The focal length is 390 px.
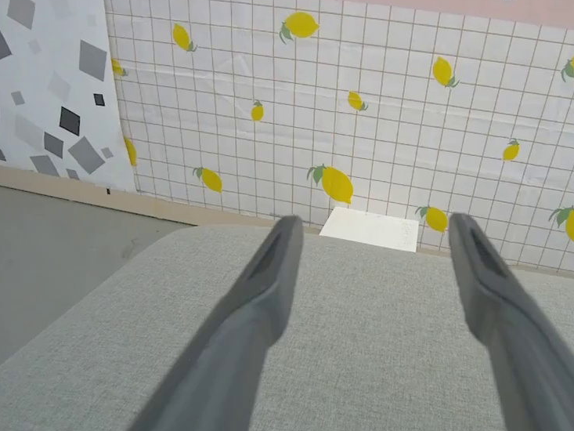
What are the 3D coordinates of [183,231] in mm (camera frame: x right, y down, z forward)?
(-128, 19, 515)

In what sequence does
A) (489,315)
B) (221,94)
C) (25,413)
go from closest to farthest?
(489,315)
(25,413)
(221,94)

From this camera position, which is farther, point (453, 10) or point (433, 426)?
point (453, 10)

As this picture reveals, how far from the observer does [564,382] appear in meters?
0.056

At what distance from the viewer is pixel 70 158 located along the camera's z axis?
1.193 meters

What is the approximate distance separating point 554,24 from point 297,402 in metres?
0.796

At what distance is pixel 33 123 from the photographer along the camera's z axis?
1176 mm

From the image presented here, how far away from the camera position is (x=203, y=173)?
41.98 inches

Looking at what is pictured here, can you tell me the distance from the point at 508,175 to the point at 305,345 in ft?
2.328

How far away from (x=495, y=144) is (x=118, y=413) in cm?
80.2

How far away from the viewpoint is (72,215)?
1231 mm

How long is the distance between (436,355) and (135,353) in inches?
9.06

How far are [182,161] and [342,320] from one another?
84.1cm

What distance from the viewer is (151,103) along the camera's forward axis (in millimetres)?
1016

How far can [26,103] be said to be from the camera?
1.148 meters

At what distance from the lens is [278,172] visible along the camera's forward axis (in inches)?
38.94

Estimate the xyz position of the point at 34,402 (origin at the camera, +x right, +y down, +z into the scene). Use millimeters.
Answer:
(-168, 125, 288)

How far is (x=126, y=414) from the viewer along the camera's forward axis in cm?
26.7

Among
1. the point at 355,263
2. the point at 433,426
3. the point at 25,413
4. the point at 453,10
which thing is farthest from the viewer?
the point at 453,10

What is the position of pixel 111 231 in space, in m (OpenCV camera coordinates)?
(-0.476, 0.042, 1.156)

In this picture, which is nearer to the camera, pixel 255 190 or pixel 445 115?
pixel 445 115

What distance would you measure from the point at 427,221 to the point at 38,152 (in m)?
1.117

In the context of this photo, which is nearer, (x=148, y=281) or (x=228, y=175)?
(x=148, y=281)
